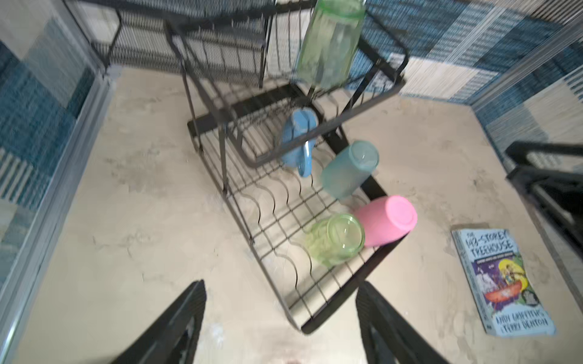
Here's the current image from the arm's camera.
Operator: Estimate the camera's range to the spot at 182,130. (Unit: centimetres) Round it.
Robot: Approx. 47 centimetres.
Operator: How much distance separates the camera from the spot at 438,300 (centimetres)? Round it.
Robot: Approx. 42 centimetres.
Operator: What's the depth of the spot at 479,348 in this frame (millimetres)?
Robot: Approx. 399 millimetres.
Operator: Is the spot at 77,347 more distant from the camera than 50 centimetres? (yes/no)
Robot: No.
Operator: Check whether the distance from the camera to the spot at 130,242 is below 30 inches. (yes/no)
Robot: Yes.
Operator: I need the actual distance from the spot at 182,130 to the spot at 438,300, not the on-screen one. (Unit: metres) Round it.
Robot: Approx. 0.65 metres.
